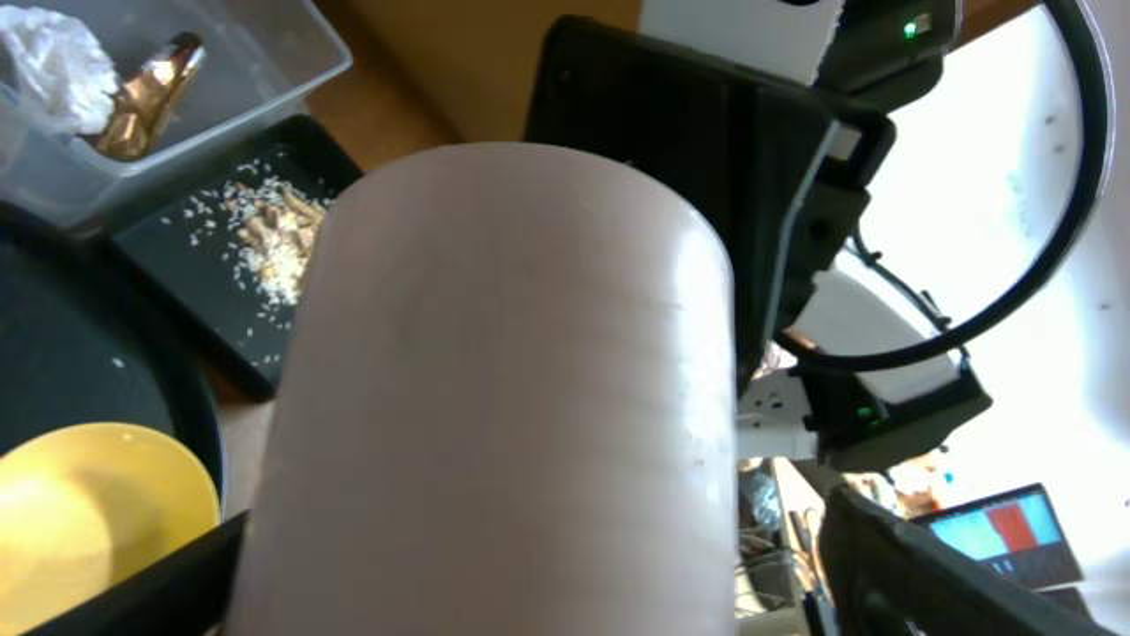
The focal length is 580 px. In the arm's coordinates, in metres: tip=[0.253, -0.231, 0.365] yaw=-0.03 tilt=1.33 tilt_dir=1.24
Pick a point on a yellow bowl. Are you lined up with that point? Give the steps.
Yellow bowl: pixel (108, 492)
Going straight down, the gripper lands at: (560, 522)
Offset right in the image ≈ 0.004 m
Offset up in the image ≈ 0.114 m
Image right, in the arm's axes = (cos(yaw), sin(yaw)) = (cos(-0.03), sin(-0.03)) = (1.000, -0.030)
Image up, in the arm's axes = (-sin(yaw), cos(yaw)) = (0.030, 1.000)
Move = offset right · image right + offset up · image up = 0.004 · (1.000, -0.030) + 0.114 · (0.030, 1.000) = (0.007, 0.114) m
Goal = tip + move = (0.253, -0.231) + (0.007, 0.114) = (0.260, -0.117) m
Length of the move = √(0.007² + 0.114²) = 0.114 m
Lined up (within 0.02 m)? 0.114 ≥ 0.02, so no
